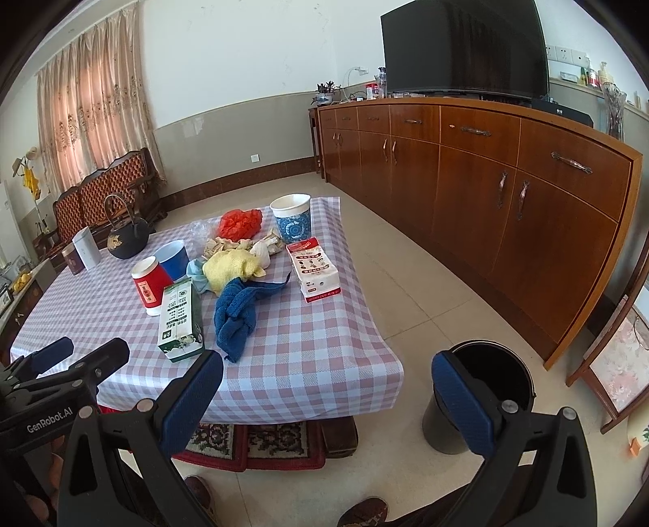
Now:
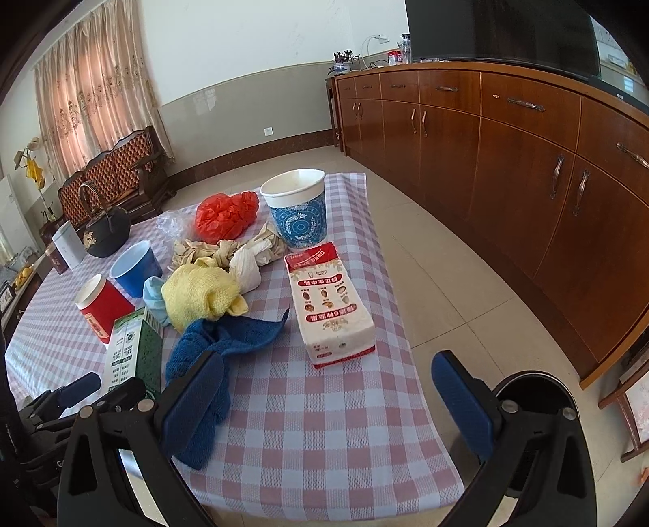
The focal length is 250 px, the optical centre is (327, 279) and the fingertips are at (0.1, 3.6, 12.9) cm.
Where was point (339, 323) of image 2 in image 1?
[320, 272]
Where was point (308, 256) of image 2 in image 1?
[300, 245]
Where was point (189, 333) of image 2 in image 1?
[231, 284]
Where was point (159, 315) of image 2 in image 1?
[198, 285]
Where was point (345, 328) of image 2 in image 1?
[323, 274]
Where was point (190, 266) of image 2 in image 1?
[224, 252]
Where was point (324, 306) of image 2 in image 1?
[311, 266]
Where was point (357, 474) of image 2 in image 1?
[333, 350]
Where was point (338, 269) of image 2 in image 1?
[319, 250]
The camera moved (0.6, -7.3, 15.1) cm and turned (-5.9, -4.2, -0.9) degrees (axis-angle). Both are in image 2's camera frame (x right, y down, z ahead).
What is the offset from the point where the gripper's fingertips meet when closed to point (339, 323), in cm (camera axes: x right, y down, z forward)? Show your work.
In image 1: (320, 272)
Lens distortion: small
With the camera's turn undone = (320, 272) rotated by (5.9, 4.2, 0.9) degrees = (339, 246)
Disparity in y = 246 - 323 = -77 px
Pixels from centre = 246 - 279 = -33 px
Depth = (focal length * move down - pixels from centre * move ahead) / disparity = (250 * (-7.3) - (-33) * 15.1) / (-77) = (-1825 - (-498.3)) / (-77) = -1326.7 / (-77) = 17.2 cm
Right of the camera = (x - centre x) * depth / focal length = (339 - 327) * 17.2 / 250 = 0.8 cm
Down from the camera = (y - centre y) * depth / focal length = (323 - 279) * 17.2 / 250 = 3.0 cm
Offset = (right, down, depth) - fingertips = (0.8, 3.0, 17.2) - (0.1, 3.6, 12.9) = (0.7, -0.6, 4.3) cm
Between the fingers? no
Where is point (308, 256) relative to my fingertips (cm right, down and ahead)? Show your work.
In image 1: (300, 245)
Lens distortion: small
With the camera's turn undone = (300, 245) rotated by (5.9, 4.2, 0.9) degrees = (319, 218)
Disparity in y = 218 - 256 = -38 px
Pixels from centre = 218 - 279 = -61 px
Depth = (focal length * move down - pixels from centre * move ahead) / disparity = (250 * (-7.3) - (-61) * 15.1) / (-38) = (-1825 - (-921.1)) / (-38) = -903.9 / (-38) = 23.8 cm
Right of the camera = (x - centre x) * depth / focal length = (308 - 327) * 23.8 / 250 = -1.8 cm
Down from the camera = (y - centre y) * depth / focal length = (256 - 279) * 23.8 / 250 = -2.2 cm
Offset = (right, down, depth) - fingertips = (-1.8, -2.2, 23.8) - (0.1, 3.6, 12.9) = (-1.9, -5.8, 10.9) cm
Between the fingers? no
